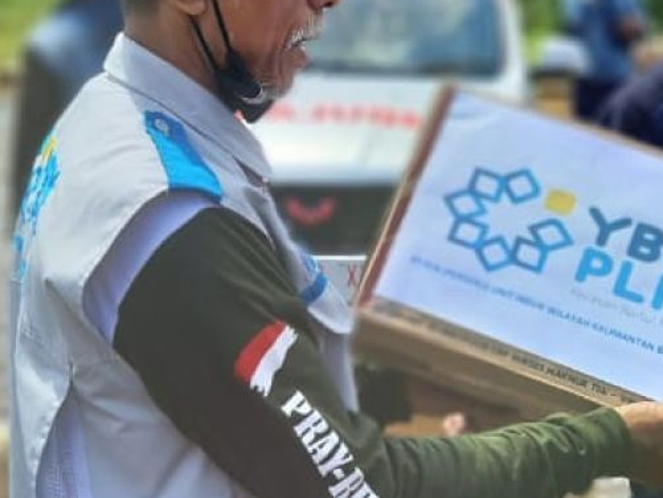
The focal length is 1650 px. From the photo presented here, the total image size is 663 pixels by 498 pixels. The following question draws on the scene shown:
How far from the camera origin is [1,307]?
8529 mm

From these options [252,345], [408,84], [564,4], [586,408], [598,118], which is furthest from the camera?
[564,4]

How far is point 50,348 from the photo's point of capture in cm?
170

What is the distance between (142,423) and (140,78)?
0.36 m

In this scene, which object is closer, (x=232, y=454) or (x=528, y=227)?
(x=232, y=454)

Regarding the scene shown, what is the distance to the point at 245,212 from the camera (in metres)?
1.64

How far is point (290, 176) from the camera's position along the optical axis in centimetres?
615

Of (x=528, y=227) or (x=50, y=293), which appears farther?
(x=528, y=227)

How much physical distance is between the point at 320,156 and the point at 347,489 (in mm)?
4678

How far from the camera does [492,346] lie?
1.97m

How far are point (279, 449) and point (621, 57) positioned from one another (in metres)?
8.94

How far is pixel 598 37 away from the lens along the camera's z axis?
33.6ft

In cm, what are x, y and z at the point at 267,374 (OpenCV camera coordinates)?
(-6, 12, 156)

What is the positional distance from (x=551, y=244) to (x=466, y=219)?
0.36 ft

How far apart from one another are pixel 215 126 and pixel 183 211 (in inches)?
7.3

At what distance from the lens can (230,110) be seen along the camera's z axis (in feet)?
5.85

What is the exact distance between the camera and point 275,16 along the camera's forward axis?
174 centimetres

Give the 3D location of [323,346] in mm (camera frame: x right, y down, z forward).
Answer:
(-9, 103, 1749)

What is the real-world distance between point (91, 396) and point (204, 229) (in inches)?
9.0

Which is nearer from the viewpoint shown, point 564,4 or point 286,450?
point 286,450

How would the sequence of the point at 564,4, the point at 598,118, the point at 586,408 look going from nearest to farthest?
the point at 586,408 → the point at 598,118 → the point at 564,4

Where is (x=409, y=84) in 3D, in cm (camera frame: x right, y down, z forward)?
(34, -71, 712)

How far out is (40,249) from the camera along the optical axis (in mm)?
1676
